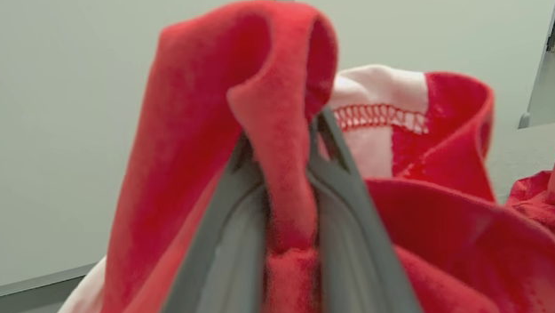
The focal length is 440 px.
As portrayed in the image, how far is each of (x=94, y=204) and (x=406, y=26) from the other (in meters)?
0.755

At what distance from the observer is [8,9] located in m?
0.577

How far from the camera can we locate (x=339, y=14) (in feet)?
2.841

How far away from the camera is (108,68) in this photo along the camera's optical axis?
2.243 ft

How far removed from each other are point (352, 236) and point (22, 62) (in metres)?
0.682

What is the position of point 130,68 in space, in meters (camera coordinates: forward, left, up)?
(0.701, 0.239, 0.145)

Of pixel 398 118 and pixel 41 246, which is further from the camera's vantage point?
pixel 41 246

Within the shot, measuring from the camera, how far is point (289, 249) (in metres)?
0.075

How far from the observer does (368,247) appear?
0.228 feet

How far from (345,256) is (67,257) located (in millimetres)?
825

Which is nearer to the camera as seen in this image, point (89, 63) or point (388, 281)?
point (388, 281)

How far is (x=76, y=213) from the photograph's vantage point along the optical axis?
0.762m

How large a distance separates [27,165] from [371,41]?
2.324 feet

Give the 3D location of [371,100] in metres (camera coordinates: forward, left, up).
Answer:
(0.107, -0.023, 0.014)

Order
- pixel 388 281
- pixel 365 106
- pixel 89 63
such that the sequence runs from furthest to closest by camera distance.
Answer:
pixel 89 63 > pixel 365 106 > pixel 388 281

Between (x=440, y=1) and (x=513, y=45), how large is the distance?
1.257 feet

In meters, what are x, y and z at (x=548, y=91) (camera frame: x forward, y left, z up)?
(2.885, -1.837, 0.437)

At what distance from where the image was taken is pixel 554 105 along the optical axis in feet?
8.585

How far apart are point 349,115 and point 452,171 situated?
0.028 metres

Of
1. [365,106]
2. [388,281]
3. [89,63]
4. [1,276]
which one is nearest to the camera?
[388,281]

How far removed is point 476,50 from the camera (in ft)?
3.771

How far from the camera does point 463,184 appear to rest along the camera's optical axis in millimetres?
109

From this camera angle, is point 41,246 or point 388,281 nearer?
point 388,281
